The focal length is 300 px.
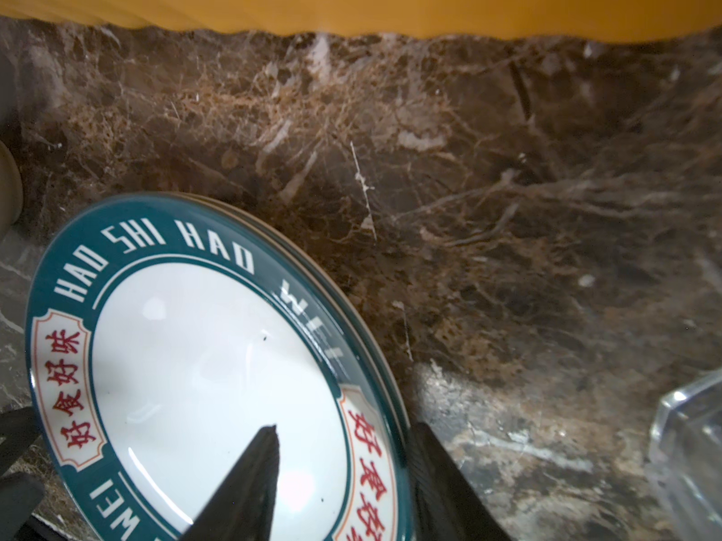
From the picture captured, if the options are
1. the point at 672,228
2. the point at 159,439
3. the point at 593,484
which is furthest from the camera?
the point at 159,439

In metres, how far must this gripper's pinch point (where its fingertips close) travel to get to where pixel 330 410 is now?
0.026

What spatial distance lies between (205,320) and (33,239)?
14.7 centimetres

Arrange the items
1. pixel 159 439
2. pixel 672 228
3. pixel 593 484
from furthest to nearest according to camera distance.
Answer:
pixel 159 439, pixel 593 484, pixel 672 228

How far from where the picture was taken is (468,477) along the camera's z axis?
12.6 centimetres

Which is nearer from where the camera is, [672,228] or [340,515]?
[672,228]

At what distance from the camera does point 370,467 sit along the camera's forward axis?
11.1 cm

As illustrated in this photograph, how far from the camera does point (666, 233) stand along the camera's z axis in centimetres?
9.3

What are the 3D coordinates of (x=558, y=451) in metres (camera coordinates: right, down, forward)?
(0.071, 0.061, 0.114)

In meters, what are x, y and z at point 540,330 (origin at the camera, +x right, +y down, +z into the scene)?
(0.061, 0.019, 0.107)

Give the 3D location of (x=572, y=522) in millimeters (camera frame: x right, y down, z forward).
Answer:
(78, 88, 118)

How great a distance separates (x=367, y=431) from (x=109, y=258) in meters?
0.130

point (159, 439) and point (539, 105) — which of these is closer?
point (539, 105)

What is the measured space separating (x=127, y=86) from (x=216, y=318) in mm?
110

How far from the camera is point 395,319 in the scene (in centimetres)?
12.1

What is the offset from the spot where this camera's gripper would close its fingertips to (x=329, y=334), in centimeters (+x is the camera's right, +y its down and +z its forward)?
(-0.4, -3.0, 0.4)

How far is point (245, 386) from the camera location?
133 millimetres

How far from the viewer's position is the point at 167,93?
0.423 feet

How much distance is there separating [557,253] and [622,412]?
55mm

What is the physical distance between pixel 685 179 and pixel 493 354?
0.071 m

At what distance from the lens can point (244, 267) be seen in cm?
11.0

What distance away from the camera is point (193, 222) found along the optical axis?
0.104 meters

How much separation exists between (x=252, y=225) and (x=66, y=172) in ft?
0.462

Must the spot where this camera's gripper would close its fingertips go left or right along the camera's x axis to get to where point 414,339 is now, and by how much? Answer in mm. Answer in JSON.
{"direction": "right", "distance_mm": 27}

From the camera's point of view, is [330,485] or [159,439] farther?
[159,439]

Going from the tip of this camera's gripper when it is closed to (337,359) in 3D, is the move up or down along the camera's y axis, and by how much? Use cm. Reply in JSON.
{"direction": "up", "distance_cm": 2.1}

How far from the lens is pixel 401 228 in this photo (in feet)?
0.372
